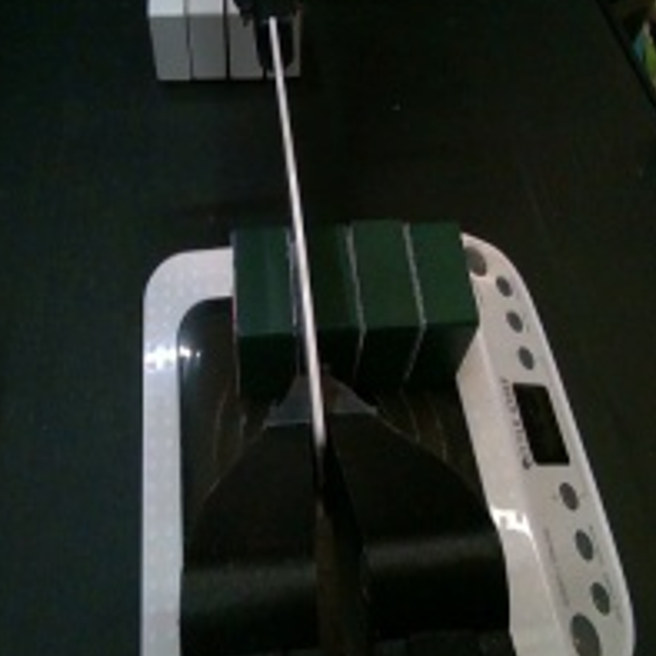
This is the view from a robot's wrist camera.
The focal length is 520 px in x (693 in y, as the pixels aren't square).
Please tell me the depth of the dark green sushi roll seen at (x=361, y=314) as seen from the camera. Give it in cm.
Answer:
17.9
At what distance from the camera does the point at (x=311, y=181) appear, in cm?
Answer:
29.5
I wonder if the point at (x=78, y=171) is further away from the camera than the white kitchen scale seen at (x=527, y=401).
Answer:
Yes
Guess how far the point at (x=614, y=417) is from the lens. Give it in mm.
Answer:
256
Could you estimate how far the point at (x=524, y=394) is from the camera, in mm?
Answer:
230
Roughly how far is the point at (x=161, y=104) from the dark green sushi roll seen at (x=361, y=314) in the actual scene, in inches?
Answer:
7.7
